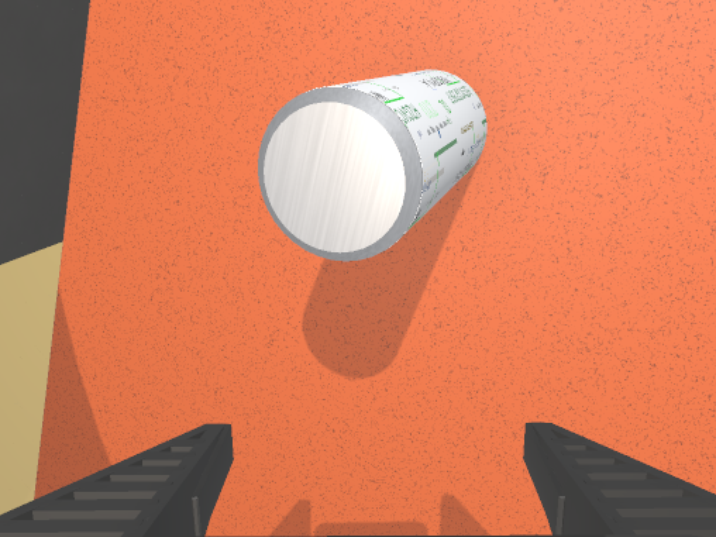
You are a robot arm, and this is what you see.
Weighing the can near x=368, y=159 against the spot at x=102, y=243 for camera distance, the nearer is the can near x=368, y=159.
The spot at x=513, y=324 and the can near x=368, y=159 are 17.2 cm apart.
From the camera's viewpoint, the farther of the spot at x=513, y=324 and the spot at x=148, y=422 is the spot at x=148, y=422.
